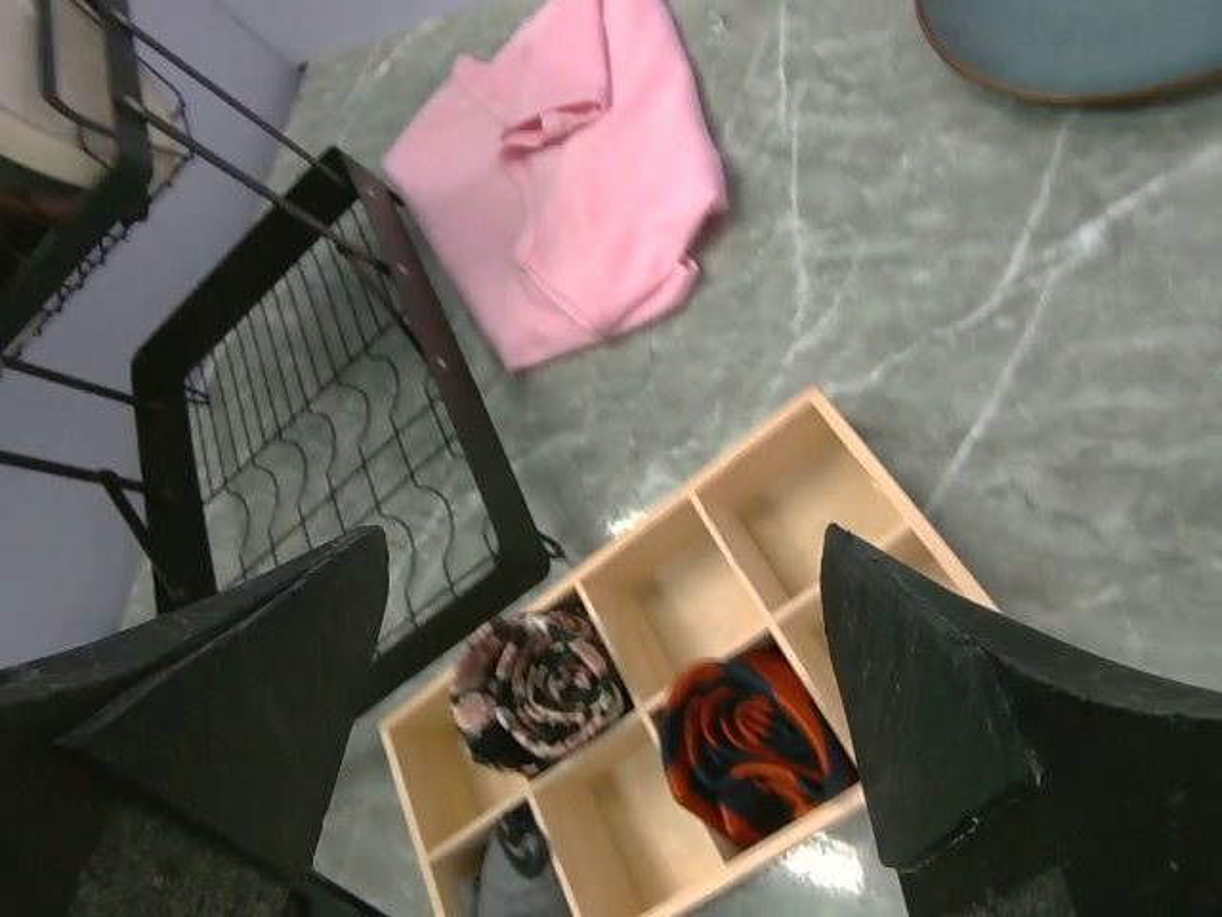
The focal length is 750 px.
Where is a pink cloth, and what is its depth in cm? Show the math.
Position in the image: (558, 172)
Endpoints: (439, 258), (697, 102)
Apparent span = √((697 - 439)² + (258 - 102)²) = 301 px
True span ≈ 22.3 cm
Distance = focal length × true span / apparent span = 750 × 22.3 / 301 = 55.6 cm
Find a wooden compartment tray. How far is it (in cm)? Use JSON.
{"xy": [715, 577], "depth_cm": 40.4}
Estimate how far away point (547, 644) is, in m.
0.380
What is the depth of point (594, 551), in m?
0.450
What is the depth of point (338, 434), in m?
0.563
